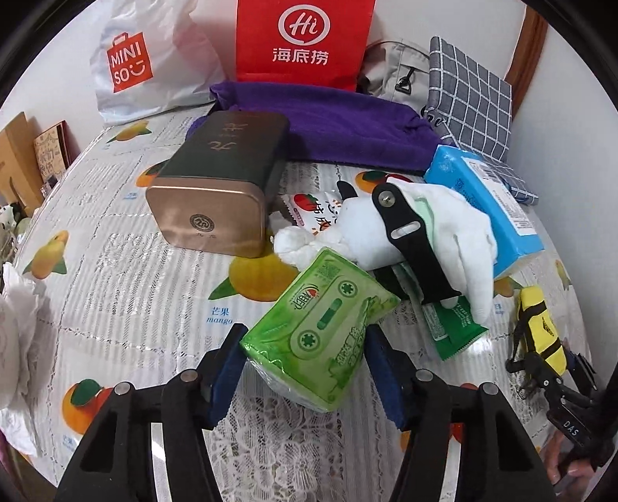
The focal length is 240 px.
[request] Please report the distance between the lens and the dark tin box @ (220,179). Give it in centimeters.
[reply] Looks like 13.0 cm.
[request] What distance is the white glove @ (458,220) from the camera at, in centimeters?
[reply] Looks like 15.5 cm.
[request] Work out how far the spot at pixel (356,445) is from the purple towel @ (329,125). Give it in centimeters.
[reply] About 36.9 cm.
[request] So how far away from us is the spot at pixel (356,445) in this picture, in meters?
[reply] It's 0.107 m away.
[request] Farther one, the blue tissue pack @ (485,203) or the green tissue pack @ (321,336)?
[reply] The farther one is the blue tissue pack.
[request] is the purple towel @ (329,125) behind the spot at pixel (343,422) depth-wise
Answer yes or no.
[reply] Yes.
